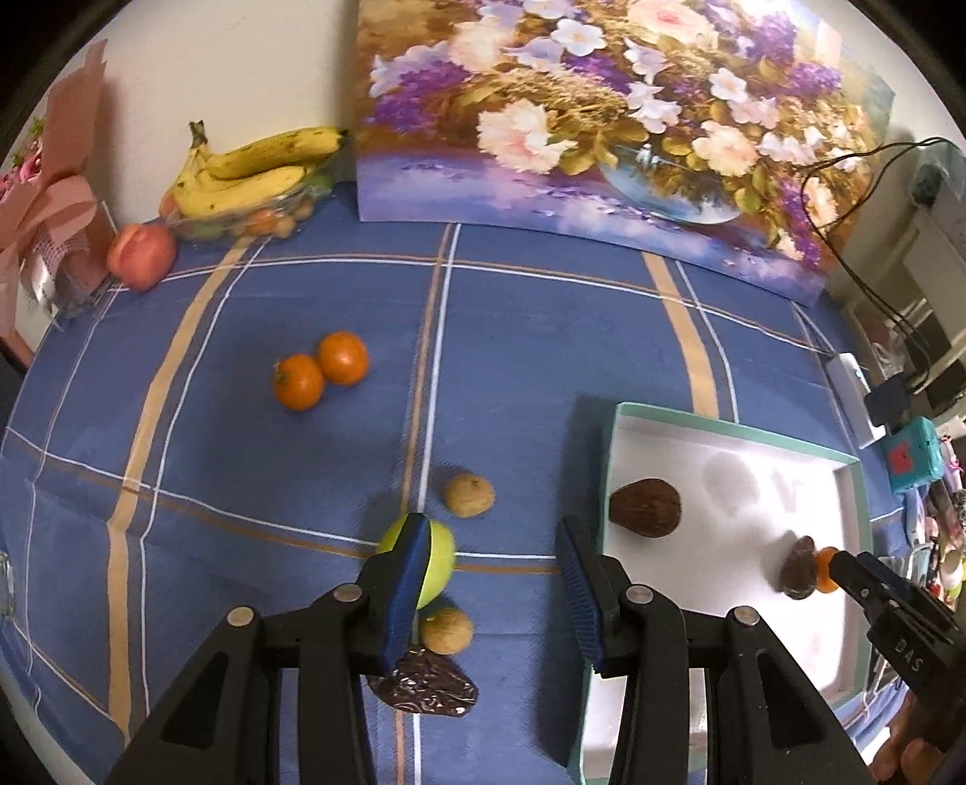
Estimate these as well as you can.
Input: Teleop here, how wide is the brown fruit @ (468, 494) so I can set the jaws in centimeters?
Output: It's about 2.7 cm across.
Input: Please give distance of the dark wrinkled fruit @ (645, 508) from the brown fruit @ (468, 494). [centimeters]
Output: Best guess: 9.9 cm.
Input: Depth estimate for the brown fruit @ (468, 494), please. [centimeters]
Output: Looks like 19.3 cm.
